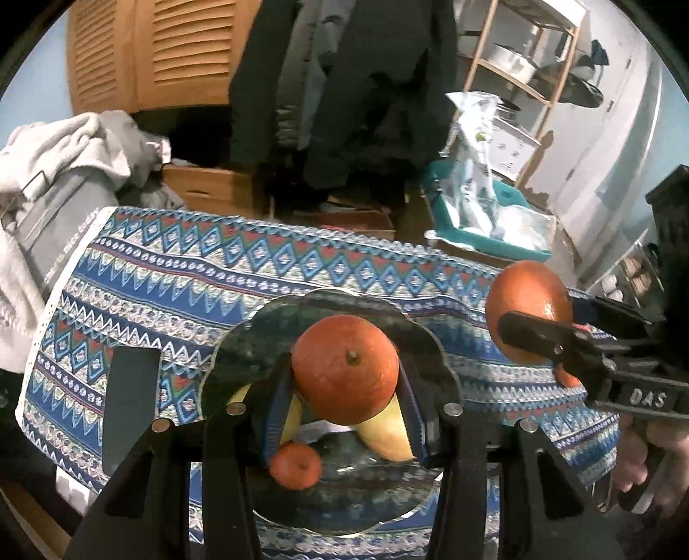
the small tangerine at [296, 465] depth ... 183 millimeters.
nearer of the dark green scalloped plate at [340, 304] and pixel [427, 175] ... The dark green scalloped plate at [340, 304].
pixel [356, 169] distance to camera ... 591 millimeters.
